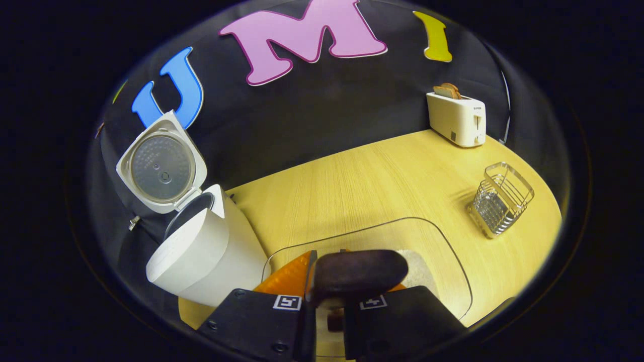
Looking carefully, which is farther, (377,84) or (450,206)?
(377,84)

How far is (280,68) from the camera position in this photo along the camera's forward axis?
26.3 cm

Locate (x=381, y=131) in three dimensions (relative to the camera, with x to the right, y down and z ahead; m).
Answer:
(0.186, -0.196, 0.478)

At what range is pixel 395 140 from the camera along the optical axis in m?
0.502

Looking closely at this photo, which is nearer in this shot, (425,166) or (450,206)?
(450,206)

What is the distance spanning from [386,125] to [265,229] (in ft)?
1.618

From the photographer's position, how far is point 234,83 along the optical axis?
0.875 feet

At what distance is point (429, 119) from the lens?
45.8 centimetres

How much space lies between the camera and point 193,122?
0.308 m

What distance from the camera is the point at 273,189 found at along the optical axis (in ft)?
1.631

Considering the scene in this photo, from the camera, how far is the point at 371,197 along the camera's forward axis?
0.355 m

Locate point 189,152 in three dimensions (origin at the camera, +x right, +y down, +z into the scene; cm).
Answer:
(-31.5, -8.9, 27.7)

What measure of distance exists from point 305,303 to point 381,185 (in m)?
0.348

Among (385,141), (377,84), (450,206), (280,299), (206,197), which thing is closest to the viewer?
(280,299)

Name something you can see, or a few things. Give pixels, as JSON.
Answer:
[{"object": "clear rice container", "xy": [455, 266]}, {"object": "wooden spoon", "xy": [358, 274]}]

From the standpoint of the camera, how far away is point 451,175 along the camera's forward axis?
30.8 cm

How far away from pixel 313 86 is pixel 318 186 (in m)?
0.300

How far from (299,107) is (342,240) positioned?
0.365 m
